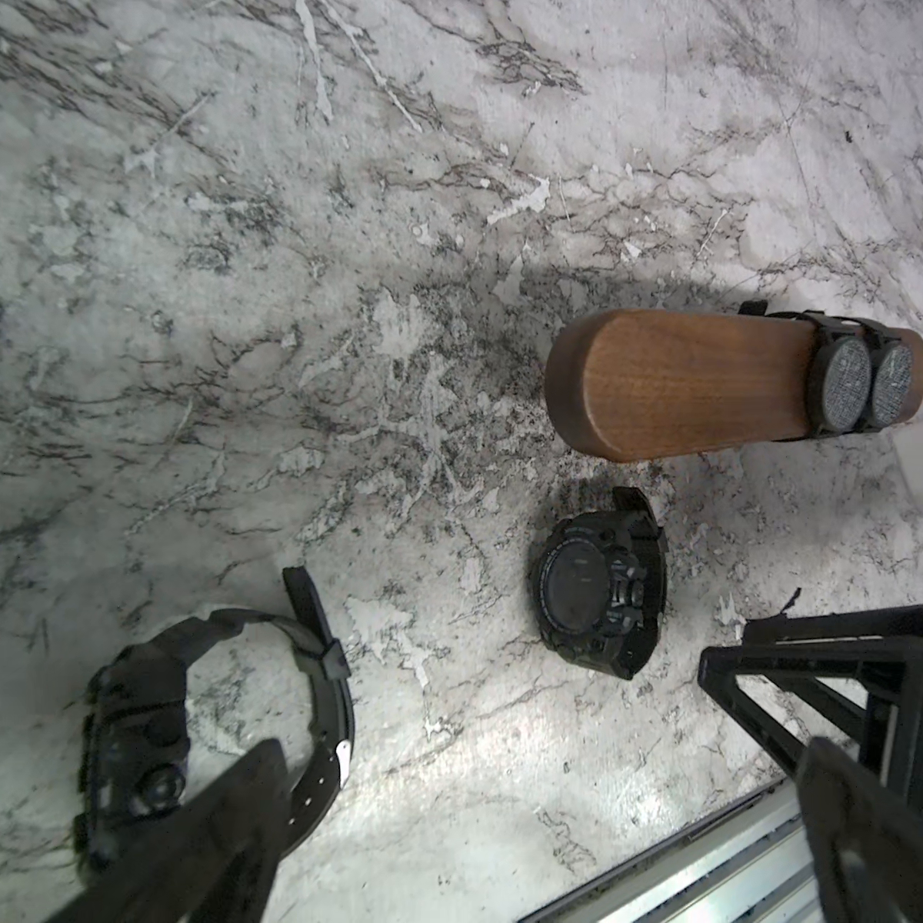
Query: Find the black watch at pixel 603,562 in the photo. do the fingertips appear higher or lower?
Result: lower
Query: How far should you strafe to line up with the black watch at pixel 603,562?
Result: right 2.8 centimeters
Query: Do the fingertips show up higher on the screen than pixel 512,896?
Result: yes
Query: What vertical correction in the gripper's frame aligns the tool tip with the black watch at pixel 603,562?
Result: down 3.6 centimeters
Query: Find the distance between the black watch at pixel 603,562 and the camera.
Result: 20.7 centimeters
